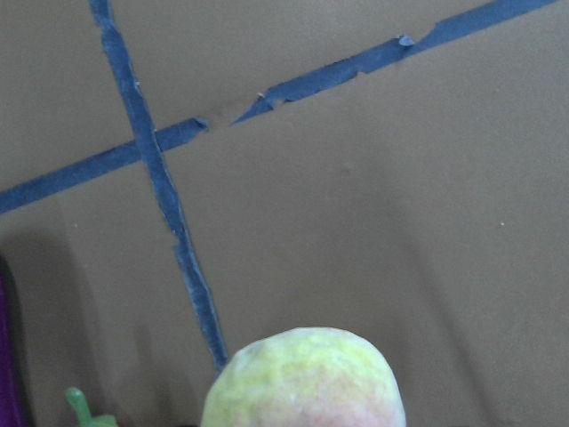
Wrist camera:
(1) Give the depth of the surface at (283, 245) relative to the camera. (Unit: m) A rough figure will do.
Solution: The surface at (283, 245) sits about 0.18 metres away.
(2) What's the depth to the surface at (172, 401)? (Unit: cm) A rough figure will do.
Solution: About 18 centimetres.
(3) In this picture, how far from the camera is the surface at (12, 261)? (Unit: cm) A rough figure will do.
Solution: 19 centimetres, roughly.
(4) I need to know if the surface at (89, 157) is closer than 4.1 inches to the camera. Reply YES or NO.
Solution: NO.
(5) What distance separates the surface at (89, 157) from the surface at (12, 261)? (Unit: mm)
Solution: Best guess: 61 millimetres.
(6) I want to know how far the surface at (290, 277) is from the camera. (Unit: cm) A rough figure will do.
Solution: About 18 centimetres from the camera.
